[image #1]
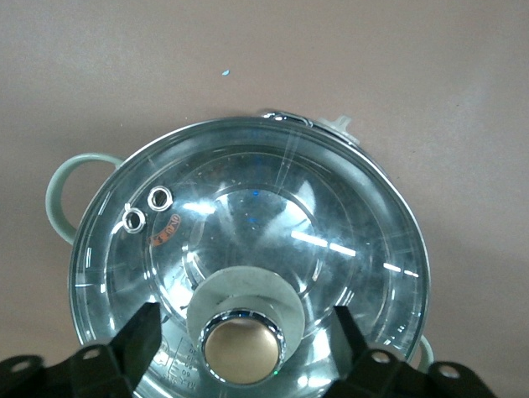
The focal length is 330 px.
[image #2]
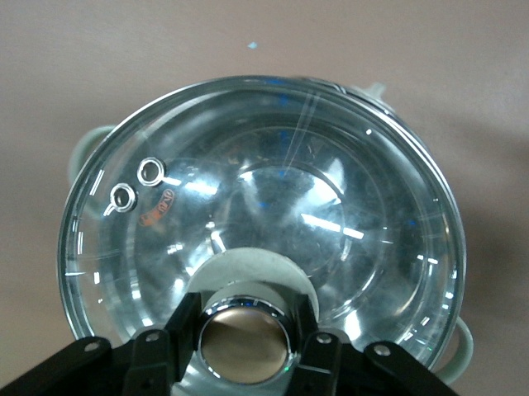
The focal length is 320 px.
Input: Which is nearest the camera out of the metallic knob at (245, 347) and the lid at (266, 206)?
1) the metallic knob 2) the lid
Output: 1)
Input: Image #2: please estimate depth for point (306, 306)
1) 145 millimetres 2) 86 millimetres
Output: 1)
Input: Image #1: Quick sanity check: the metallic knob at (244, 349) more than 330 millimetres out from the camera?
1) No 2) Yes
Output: 1)
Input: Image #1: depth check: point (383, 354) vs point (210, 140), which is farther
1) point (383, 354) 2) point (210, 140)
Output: 2)
